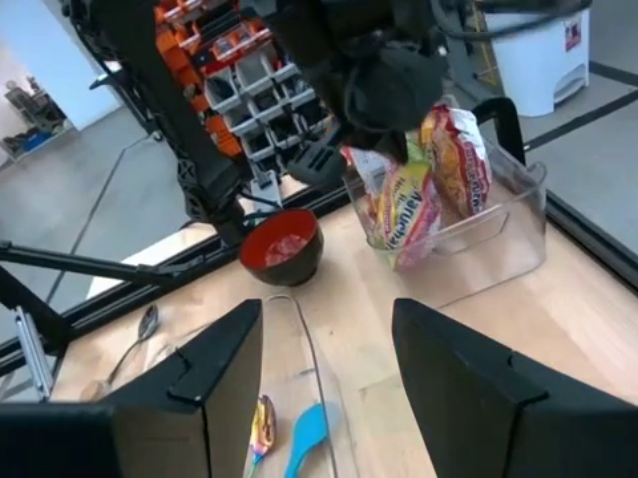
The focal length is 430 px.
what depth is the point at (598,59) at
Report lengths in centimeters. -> 215cm.
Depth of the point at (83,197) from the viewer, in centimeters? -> 386cm.
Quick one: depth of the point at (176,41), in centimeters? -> 200cm.
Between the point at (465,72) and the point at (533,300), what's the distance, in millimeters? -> 2337mm.
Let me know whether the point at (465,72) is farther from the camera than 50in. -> Yes.
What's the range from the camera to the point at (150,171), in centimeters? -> 368cm.
